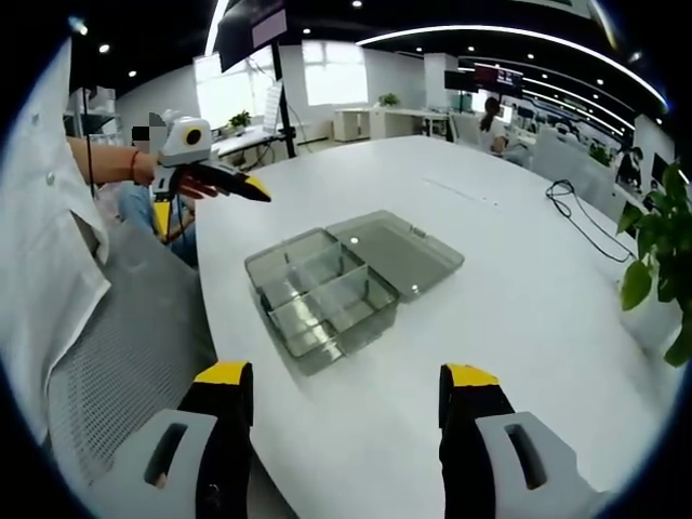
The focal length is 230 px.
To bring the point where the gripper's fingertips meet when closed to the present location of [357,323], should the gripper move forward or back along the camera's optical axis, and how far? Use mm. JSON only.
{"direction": "forward", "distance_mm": 67}

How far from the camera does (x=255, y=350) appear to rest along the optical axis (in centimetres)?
22.5

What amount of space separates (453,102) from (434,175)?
139.16 inches

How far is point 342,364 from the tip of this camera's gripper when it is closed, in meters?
0.094

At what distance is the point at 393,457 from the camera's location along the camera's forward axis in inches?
5.34

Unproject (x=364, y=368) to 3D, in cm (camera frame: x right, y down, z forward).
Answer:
(1.8, 10.1, 20.7)

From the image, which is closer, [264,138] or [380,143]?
[264,138]

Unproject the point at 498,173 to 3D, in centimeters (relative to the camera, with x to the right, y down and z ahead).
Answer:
(54.2, -32.3, 63.5)

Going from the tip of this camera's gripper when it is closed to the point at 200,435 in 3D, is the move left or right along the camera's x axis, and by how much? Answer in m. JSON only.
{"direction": "left", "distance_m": 0.068}

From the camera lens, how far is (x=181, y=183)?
0.242 metres

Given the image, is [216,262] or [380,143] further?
[380,143]

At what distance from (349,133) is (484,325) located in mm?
5059

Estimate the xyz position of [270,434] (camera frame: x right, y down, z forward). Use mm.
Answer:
(-68, 152, 156)

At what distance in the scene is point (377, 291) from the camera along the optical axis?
245 mm

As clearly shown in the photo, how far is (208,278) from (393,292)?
0.946 ft

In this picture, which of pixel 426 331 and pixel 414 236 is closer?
pixel 426 331

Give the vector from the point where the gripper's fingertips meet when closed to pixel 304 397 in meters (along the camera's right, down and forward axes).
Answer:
(-0.043, 0.062, 0.060)

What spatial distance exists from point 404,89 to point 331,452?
268.70 inches

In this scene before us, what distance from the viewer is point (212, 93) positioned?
3035 mm

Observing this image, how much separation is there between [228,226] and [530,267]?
58.6 centimetres

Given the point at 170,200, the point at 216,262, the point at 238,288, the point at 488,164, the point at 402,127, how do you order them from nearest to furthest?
the point at 170,200
the point at 238,288
the point at 216,262
the point at 488,164
the point at 402,127

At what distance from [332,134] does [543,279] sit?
551.2 centimetres

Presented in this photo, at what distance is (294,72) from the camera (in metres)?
3.576

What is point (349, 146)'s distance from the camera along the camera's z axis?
3.036 ft

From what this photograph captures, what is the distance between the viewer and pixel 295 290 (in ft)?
0.921

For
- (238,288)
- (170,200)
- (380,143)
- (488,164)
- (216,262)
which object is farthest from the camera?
(380,143)

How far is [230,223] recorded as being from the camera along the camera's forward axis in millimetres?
459
